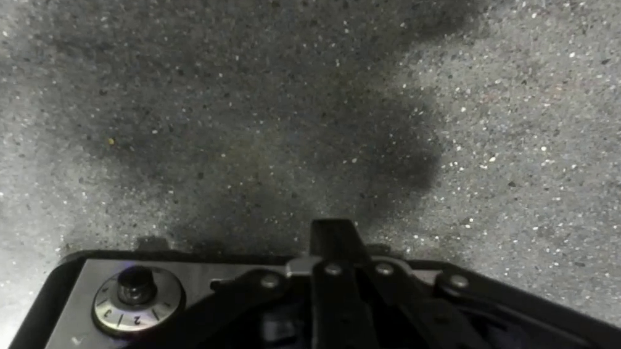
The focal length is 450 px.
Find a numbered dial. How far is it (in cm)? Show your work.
Pixel: (139, 298)
Endpoints: (95, 321), (176, 278)
Apparent size = sqrt((176 - 95)^2 + (321 - 278)^2) = 92 px
Real size ≈ 4.9 cm
Depth = focal length * real size / apparent size = 450 * 4.9 / 92 = 24.0 cm
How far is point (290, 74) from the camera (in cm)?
22.5
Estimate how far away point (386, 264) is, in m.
0.129
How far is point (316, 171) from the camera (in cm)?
26.0
